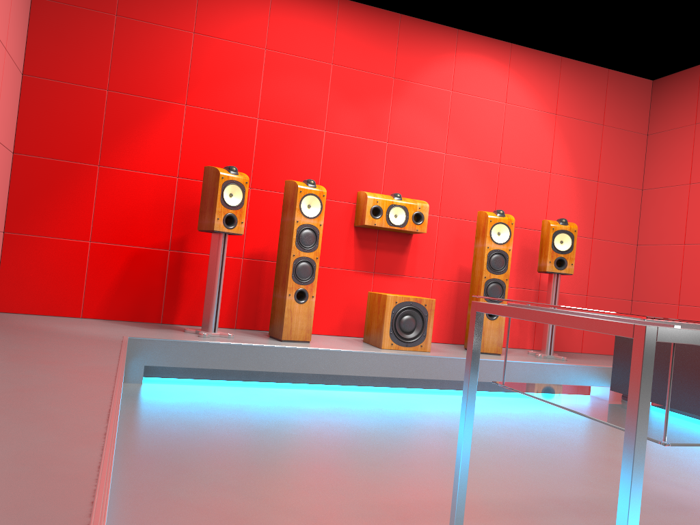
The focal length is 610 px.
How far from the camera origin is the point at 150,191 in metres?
4.07

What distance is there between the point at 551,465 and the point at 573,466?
104 mm

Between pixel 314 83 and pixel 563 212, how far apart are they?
2.38 metres

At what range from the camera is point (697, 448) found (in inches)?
124

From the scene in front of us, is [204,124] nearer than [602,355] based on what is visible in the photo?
Yes

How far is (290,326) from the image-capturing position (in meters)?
3.83

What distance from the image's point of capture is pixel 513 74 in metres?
4.99

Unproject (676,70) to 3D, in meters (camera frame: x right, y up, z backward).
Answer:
(2.83, 1.67, -5.25)

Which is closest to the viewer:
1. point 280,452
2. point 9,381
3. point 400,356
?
point 9,381

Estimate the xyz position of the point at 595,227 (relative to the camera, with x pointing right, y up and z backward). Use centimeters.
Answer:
(214, 30, -529)

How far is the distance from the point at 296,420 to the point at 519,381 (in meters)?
1.88

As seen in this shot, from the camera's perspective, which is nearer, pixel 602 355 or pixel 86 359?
pixel 86 359

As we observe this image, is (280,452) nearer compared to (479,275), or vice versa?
(280,452)

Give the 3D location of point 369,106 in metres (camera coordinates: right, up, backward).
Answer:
(0.15, 1.18, -4.58)

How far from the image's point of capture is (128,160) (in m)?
4.02

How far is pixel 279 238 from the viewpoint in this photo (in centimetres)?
401

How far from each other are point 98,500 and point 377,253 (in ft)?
11.9

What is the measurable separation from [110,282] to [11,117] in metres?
1.16

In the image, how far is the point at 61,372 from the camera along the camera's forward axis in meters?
2.18

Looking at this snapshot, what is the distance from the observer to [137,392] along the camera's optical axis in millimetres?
3109

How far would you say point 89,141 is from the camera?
12.9 ft

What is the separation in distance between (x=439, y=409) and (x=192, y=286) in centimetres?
187

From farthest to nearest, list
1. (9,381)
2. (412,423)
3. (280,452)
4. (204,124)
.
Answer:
(204,124) → (412,423) → (280,452) → (9,381)
